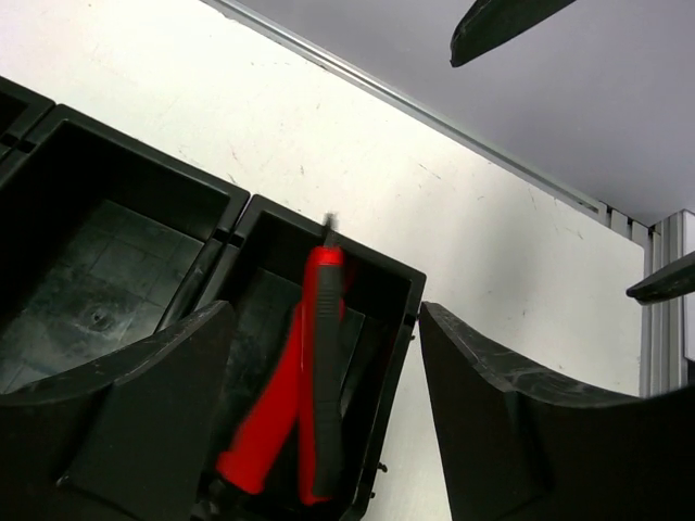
The point at (289,152) sits 37.2 cm from the camera.
The depth of the point at (323,45) is 48.0 cm.
The range from the camera to the point at (514,332) is 36.8 cm.
The estimated distance from the point at (514,332) to the point at (323,45) is 36.9 cm.
The distance between the camera and the point at (569,186) comes out to 49.3 cm.
